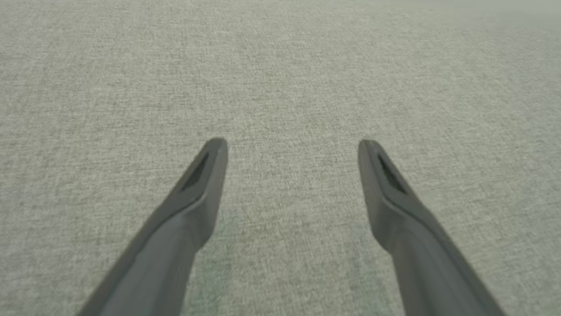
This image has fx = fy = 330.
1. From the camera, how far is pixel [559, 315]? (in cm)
roughly 11.8 cm
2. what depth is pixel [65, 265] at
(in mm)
roughly 106 mm
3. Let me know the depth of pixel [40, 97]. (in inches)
roughly 6.0 in
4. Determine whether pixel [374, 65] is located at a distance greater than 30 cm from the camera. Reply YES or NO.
NO
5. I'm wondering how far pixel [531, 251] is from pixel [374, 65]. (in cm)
roughly 13.3 cm
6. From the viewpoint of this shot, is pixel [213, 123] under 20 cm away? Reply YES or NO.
YES
